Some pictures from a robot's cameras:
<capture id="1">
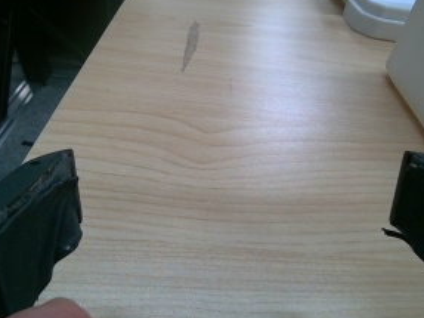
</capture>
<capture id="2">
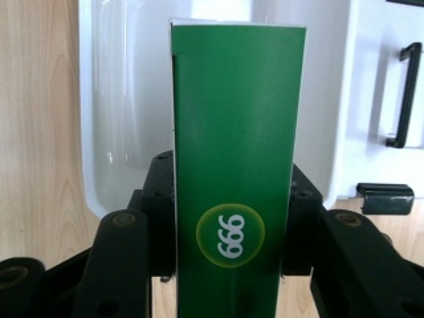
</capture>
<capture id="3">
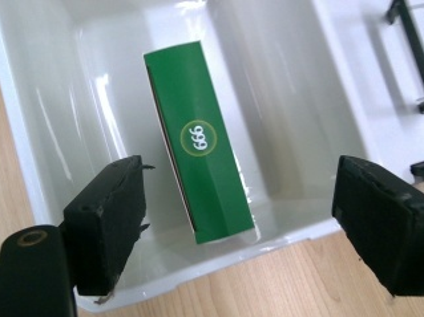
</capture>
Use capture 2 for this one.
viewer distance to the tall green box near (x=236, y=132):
2.7in
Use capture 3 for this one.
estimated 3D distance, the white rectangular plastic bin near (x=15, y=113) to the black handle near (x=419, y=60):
11.7in
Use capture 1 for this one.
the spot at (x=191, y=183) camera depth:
6.8in
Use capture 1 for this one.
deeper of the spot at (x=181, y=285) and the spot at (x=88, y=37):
The spot at (x=88, y=37)
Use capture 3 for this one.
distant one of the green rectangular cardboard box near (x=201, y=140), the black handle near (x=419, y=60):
The black handle
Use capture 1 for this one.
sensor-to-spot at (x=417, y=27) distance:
9.3in
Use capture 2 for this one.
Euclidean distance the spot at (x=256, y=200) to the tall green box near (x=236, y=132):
0.7in
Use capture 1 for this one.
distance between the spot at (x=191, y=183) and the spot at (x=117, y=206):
1.6in
